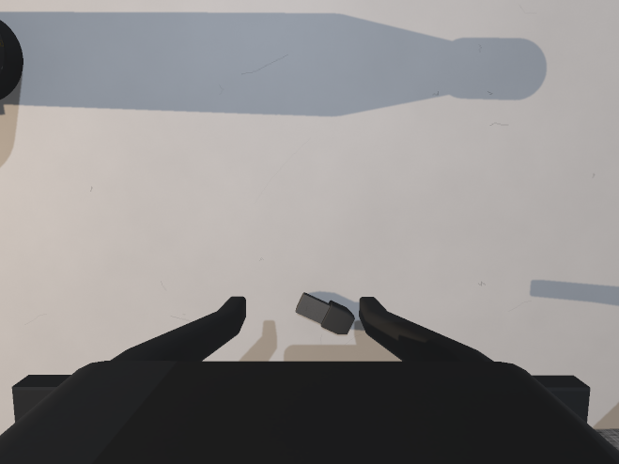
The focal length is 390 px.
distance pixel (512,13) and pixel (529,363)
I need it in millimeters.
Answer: 219 mm
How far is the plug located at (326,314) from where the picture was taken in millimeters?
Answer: 243 mm
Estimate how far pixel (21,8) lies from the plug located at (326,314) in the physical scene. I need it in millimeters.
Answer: 257 mm
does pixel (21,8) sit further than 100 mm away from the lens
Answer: yes
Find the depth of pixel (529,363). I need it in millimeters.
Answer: 260 mm
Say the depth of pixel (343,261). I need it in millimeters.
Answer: 249 mm
